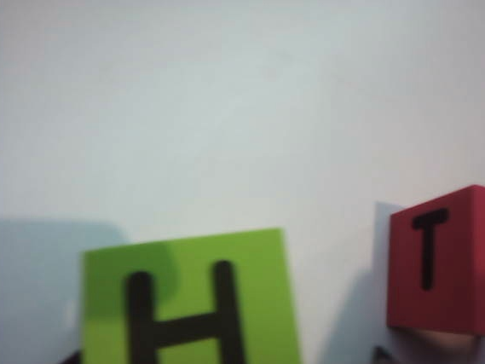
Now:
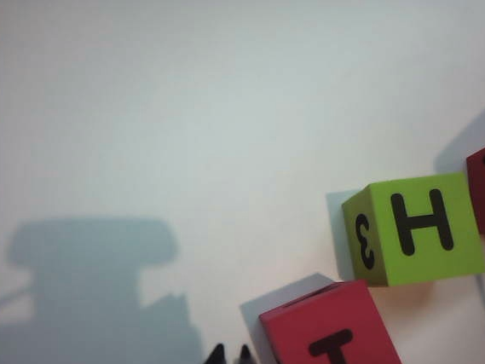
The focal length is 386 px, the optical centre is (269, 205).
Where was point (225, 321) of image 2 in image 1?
out of view
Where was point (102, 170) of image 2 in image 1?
out of view
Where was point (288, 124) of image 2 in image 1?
[1, 137]
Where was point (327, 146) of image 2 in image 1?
[77, 171]
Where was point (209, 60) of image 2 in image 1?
out of view
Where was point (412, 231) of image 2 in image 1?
[163, 349]
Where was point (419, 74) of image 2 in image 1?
[235, 55]
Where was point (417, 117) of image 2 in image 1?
[232, 119]
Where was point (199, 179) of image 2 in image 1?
out of view
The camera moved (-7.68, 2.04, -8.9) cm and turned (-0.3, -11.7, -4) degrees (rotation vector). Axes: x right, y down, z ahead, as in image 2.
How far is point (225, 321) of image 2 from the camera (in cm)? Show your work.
Match in image 1: out of view, so can't triangulate
Estimated depth ≈ 21.7 cm
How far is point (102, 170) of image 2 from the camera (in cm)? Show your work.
Match in image 1: out of view, so can't triangulate
Estimated depth ≈ 22.8 cm
